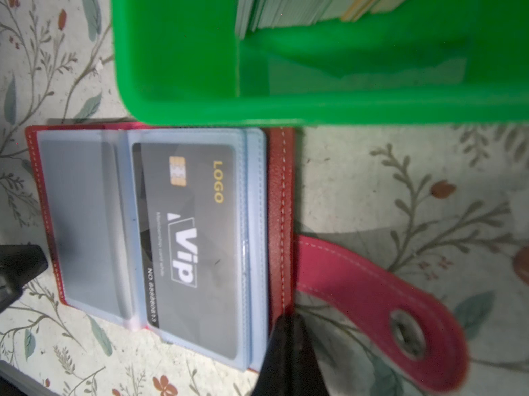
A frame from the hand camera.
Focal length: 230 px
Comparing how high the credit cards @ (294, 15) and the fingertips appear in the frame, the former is higher.
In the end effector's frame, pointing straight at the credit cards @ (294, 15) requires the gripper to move up.
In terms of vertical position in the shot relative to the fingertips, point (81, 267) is further up.
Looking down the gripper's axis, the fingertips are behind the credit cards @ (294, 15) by 0.028 m.
